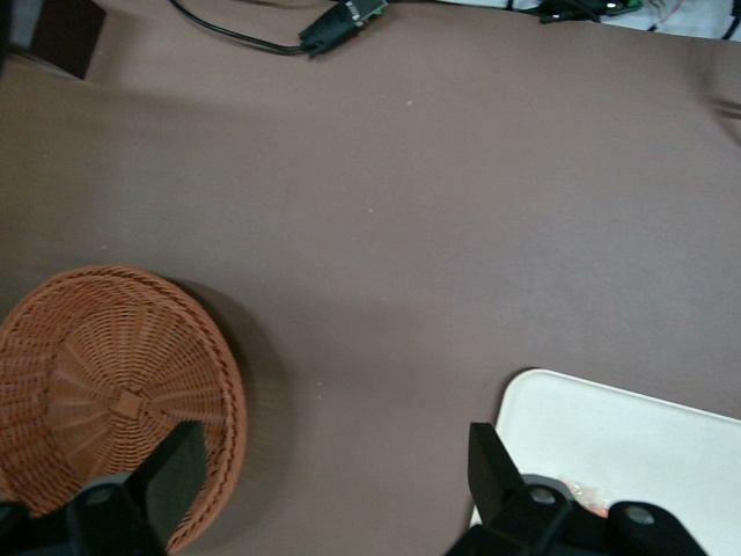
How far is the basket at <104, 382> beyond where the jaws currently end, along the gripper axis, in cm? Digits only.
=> 30.1
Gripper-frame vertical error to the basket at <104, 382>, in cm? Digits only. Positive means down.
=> 10.4
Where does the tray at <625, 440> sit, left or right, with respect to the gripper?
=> right
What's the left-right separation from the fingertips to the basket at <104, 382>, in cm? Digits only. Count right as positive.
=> -27.3
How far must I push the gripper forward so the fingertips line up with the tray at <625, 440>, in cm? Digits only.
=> 23.0
